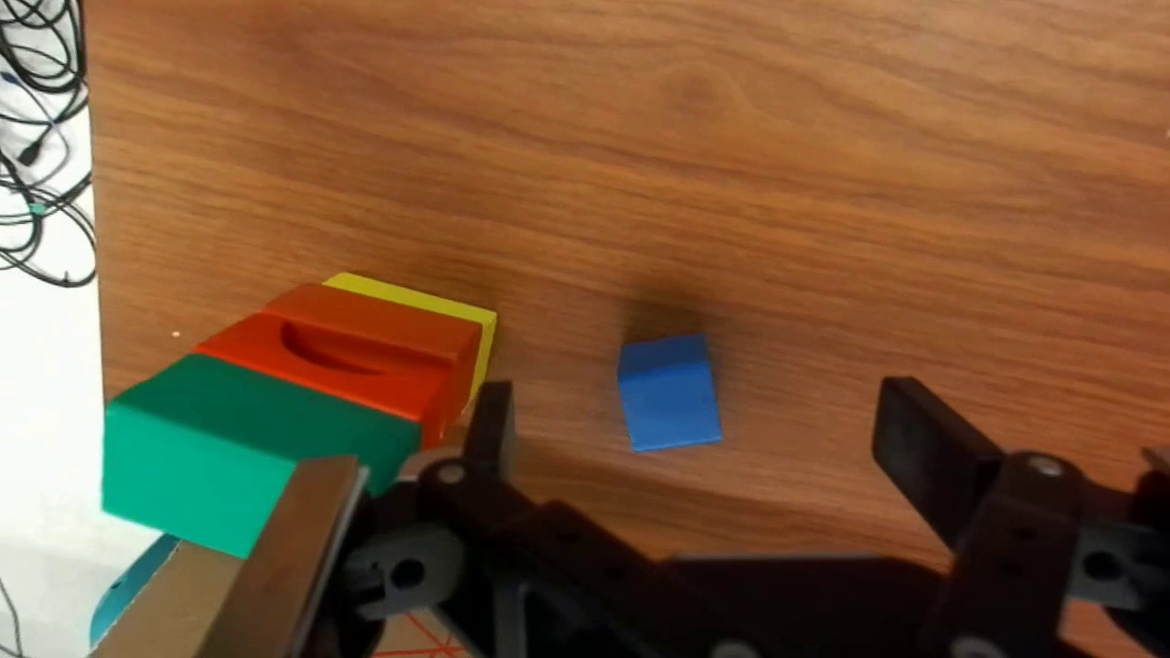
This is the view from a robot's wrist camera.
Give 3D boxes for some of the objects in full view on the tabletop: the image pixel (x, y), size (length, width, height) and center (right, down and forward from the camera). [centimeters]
blue cube: [668, 397], [3.2, 3.0, 3.1], [2.9, 1.9, 23.3] cm

